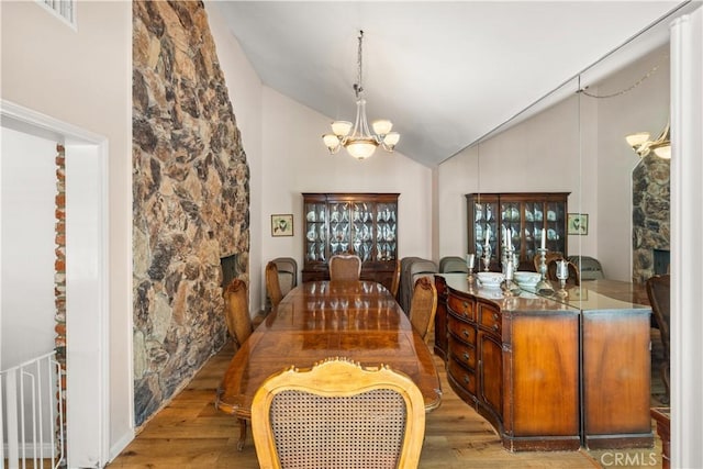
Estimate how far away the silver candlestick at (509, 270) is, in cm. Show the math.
Edges: (509, 249), (509, 296)
True size ≈ 38.0 cm
Size in pixels = 296 - 249 = 47 px
Focal length ≈ 380 px
Depth = focal length × true size / size in pixels = 380 × 38.0 / 47 = 307.2 cm
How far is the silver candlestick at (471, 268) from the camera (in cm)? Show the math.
Edges: (471, 253), (470, 284)
True size ≈ 33.9 cm
Size in pixels = √((471 - 470)² + (284 - 253)²) = 31 px
Depth = focal length × true size / size in pixels = 380 × 33.9 / 31 = 415.5 cm
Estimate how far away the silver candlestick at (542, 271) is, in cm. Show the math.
Edges: (539, 248), (547, 294)
True size ≈ 37.8 cm
Size in pixels = √((547 - 539)² + (294 - 248)²) = 47 px
Depth = focal length × true size / size in pixels = 380 × 37.8 / 47 = 305.6 cm
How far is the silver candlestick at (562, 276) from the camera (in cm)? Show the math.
Edges: (562, 258), (562, 296)
True size ≈ 28.7 cm
Size in pixels = 296 - 258 = 38 px
Depth = focal length × true size / size in pixels = 380 × 28.7 / 38 = 287.0 cm
